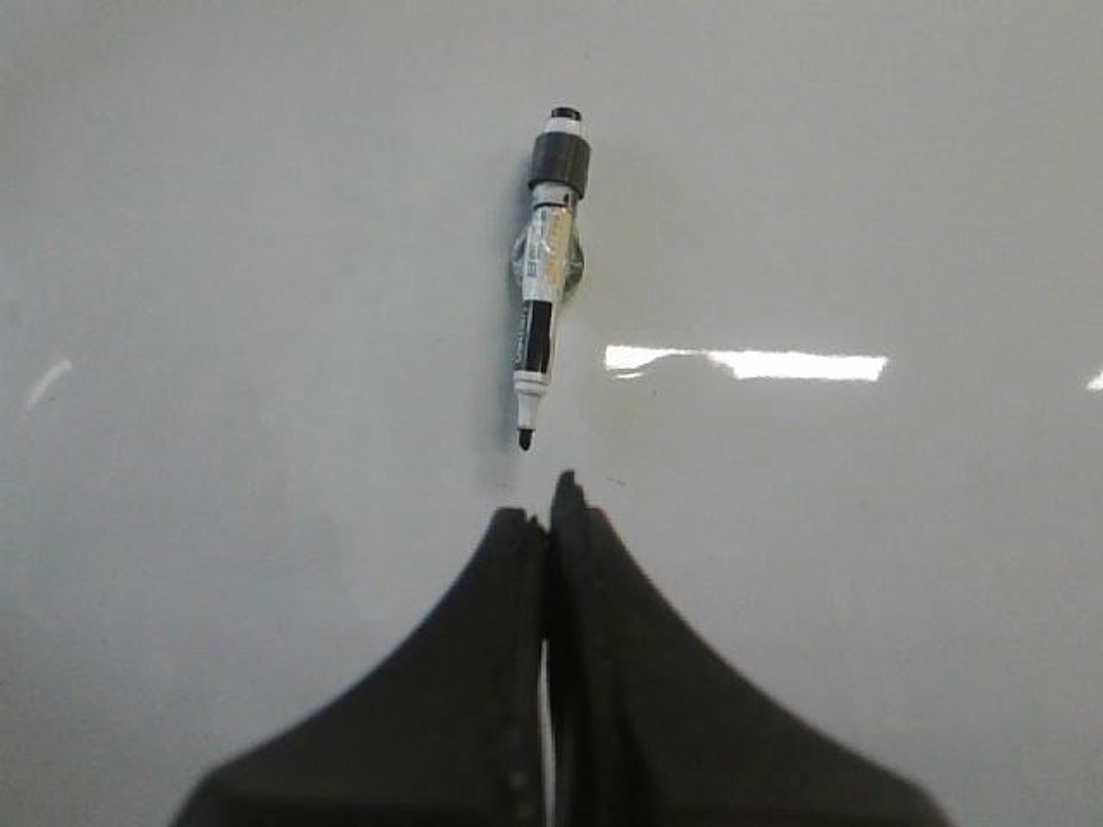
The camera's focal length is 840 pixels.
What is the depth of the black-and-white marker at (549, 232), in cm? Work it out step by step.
True size ≈ 12.3 cm
Edges: (538, 410), (557, 107)
Size in the image = √((557 - 538)² + (410 - 107)²) = 304 px
Depth = focal length × true size / size in the image = 840 × 12.3 / 304 = 34.0 cm
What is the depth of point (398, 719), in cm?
6.8
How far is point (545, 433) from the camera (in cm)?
35.7
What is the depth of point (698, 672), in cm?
7.8
